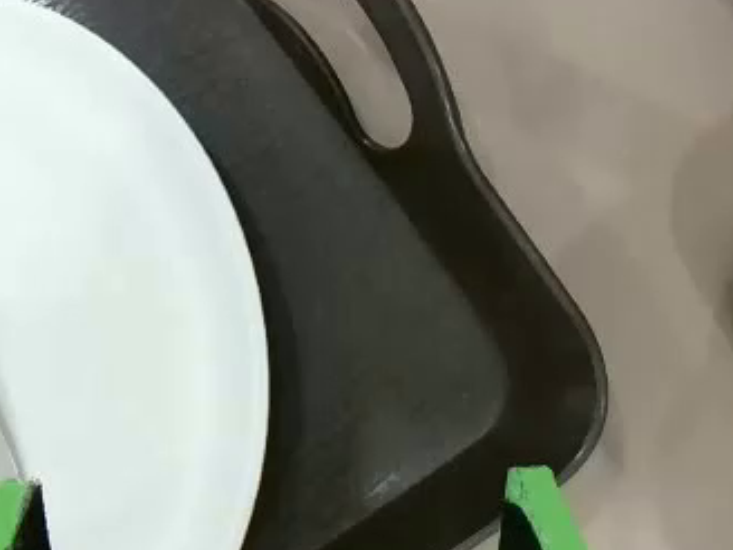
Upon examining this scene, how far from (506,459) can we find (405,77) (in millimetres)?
119

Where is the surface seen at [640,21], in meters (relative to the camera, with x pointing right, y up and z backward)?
(0.093, 0.084, -0.254)

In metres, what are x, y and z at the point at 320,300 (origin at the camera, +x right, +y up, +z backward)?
(-0.014, -0.008, -0.244)

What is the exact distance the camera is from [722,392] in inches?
9.51

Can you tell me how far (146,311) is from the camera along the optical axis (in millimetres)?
228

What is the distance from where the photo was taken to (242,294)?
0.22m

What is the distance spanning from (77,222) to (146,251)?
2.5cm

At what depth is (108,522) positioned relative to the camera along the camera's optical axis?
22.4 centimetres

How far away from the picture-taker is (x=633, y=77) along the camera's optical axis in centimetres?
25.2

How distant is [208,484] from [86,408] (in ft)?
0.15

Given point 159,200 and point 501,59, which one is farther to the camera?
point 501,59

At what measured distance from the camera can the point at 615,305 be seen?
0.24 metres

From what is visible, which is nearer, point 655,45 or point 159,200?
point 159,200

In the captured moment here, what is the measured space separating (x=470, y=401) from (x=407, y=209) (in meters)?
0.06

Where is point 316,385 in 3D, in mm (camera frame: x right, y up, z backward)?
(-15, -33, -241)

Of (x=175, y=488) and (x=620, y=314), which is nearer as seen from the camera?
(x=175, y=488)

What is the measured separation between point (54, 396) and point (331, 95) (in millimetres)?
127

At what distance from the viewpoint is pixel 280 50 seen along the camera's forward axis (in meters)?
0.25

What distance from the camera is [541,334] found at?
23.0 centimetres

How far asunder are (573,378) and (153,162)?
0.441ft

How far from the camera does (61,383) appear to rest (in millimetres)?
232
